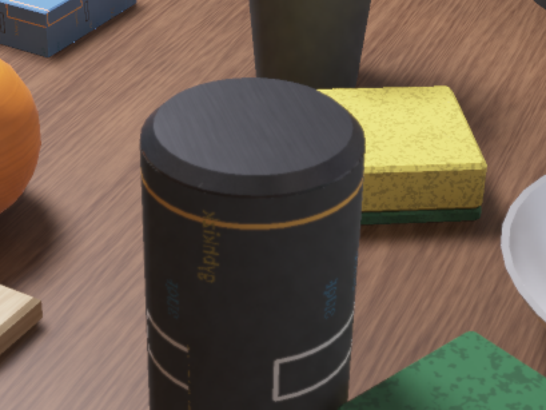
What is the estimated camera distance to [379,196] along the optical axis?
0.546 meters

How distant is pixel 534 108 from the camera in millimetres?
646

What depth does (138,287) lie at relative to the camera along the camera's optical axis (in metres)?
0.512

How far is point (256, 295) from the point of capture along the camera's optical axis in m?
0.369

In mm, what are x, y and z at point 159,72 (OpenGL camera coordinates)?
(-59, 68, -669)

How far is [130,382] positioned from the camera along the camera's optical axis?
0.465 meters

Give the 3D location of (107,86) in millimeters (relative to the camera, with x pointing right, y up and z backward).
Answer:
(-84, 60, -655)

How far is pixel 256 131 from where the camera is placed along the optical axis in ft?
1.222

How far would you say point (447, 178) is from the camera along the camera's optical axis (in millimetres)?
544

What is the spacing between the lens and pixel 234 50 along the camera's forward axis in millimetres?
694

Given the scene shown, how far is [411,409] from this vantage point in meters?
0.397
